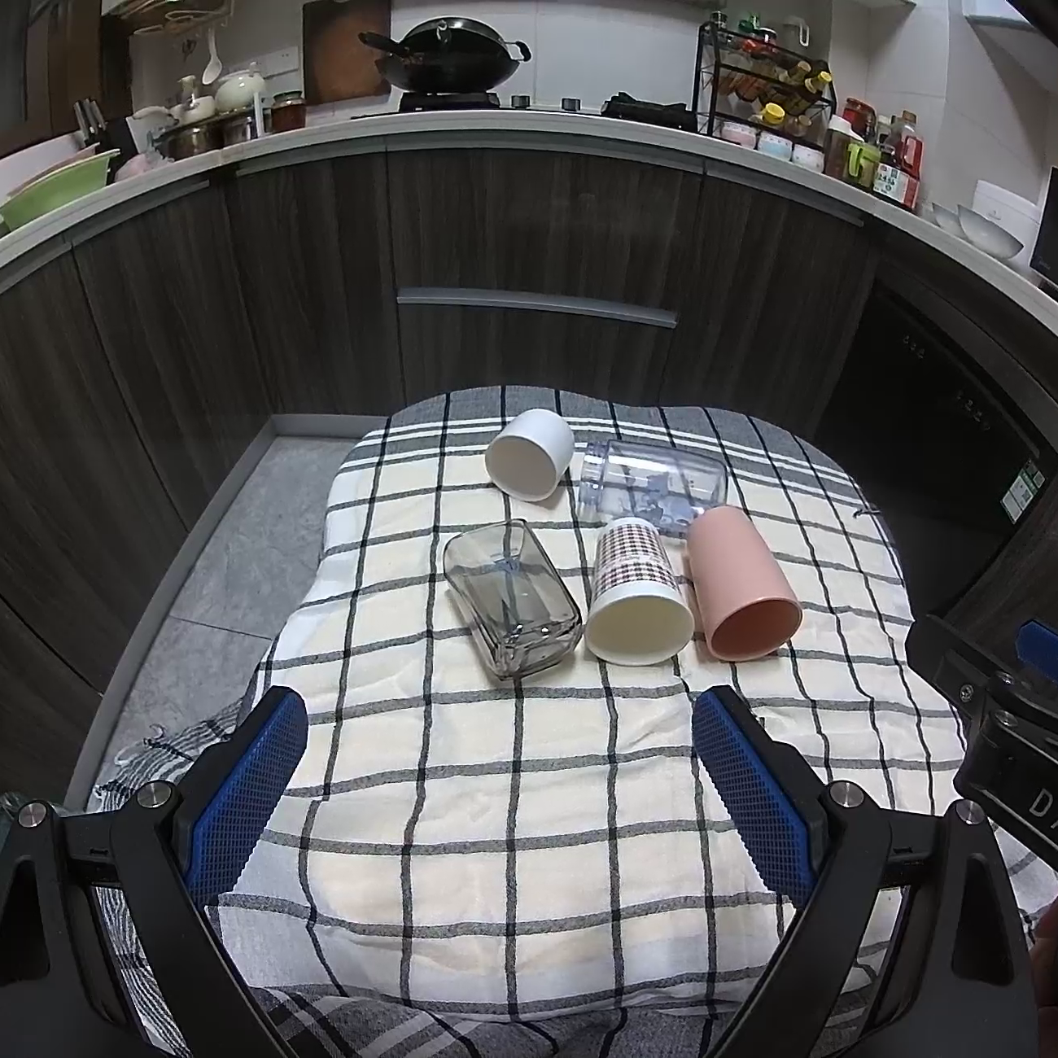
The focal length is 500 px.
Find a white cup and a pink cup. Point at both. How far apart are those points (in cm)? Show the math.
White cup: at (530, 453), depth: about 41.0 cm
Pink cup: at (742, 560), depth: about 32.8 cm
Offset across the image: about 17.2 cm
Depth offset = 41.0 - 32.8 = 8.2 cm
Straight-line distance = sqrt(offset across the image^2 + depth offset^2) = sqrt(17.2^2 + 8.2^2) = 19.1 cm
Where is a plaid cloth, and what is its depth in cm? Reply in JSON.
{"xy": [475, 850], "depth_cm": 25.4}
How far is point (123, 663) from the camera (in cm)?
74.3
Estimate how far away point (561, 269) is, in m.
0.88
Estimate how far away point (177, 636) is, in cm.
87.9
